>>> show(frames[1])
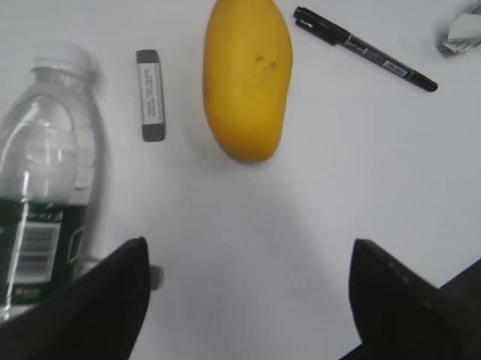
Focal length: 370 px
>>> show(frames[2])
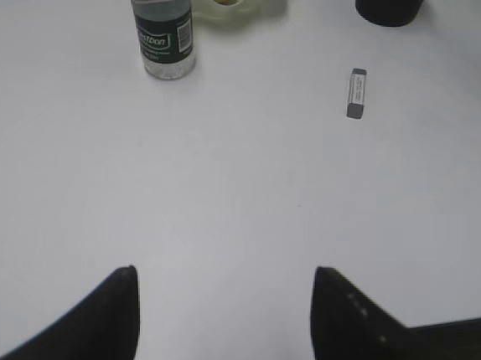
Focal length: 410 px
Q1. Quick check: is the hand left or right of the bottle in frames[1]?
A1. right

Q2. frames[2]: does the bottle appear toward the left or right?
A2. left

